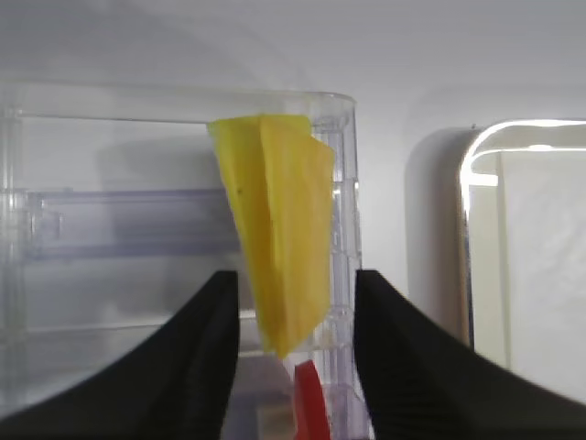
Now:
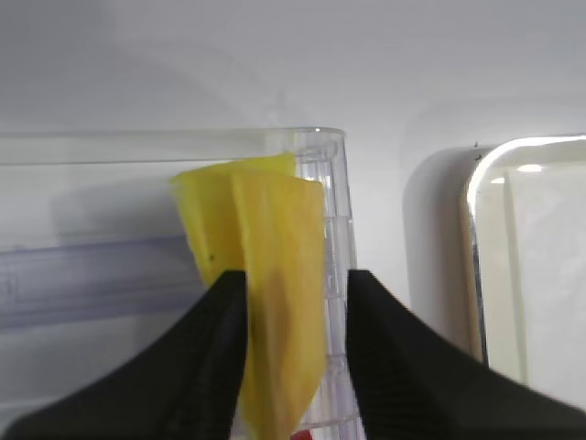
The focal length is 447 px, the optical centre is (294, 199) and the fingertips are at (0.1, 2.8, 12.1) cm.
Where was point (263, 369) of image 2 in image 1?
[278, 289]
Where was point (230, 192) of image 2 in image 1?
[258, 138]
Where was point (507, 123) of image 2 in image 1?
[503, 107]
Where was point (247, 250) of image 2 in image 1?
[270, 188]
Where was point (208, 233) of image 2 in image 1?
[237, 170]
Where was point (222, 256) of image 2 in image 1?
[248, 191]
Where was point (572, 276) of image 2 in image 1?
[557, 251]
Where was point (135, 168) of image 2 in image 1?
[171, 127]
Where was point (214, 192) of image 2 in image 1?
[244, 138]
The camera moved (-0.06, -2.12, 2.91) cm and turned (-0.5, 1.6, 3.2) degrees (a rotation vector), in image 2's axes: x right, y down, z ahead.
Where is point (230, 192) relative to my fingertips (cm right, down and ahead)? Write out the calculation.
In image 1: (258, 138)
Lens distortion: small
Corrected for the turn = (258, 138) rotated by (0.5, -1.6, -3.2) degrees = (242, 136)
Disparity in y = 136 - 192 = -56 px
Pixels from centre = 136 - 199 = -63 px
Depth = (focal length · move down - pixels from centre · move ahead) / disparity = (447 · (-2.12) - (-63) · 2.91) / (-56) = (-947.64 - (-183.33)) / (-56) = -764.31 / (-56) = 13.6 cm
Right of the camera = (x - centre x) · depth / focal length = (230 - 294) · 13.6 / 447 = -1.9 cm
Down from the camera = (y - centre y) · depth / focal length = (192 - 199) · 13.6 / 447 = -0.2 cm
From the fingertips = (right, down, depth) - fingertips = (-1.9, -0.2, 13.6) - (0.1, 2.8, 12.1) = (-2.0, -3.0, 1.5) cm
Between the fingers? no
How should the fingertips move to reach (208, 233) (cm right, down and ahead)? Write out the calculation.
In image 1: (237, 170)
Lens distortion: small
Corrected for the turn = (237, 170) rotated by (0.5, -1.6, -3.2) degrees = (223, 170)
Disparity in y = 170 - 233 = -63 px
Pixels from centre = 170 - 199 = -29 px
Depth = (focal length · move down - pixels from centre · move ahead) / disparity = (447 · (-2.12) - (-29) · 2.91) / (-63) = (-947.64 - (-84.39)) / (-63) = -863.25 / (-63) = 13.7 cm
Right of the camera = (x - centre x) · depth / focal length = (208 - 294) · 13.7 / 447 = -2.6 cm
Down from the camera = (y - centre y) · depth / focal length = (233 - 199) · 13.7 / 447 = 1.0 cm
From the fingertips = (right, down, depth) - fingertips = (-2.6, 1.0, 13.7) - (0.1, 2.8, 12.1) = (-2.7, -1.8, 1.6) cm
Between the fingers? no
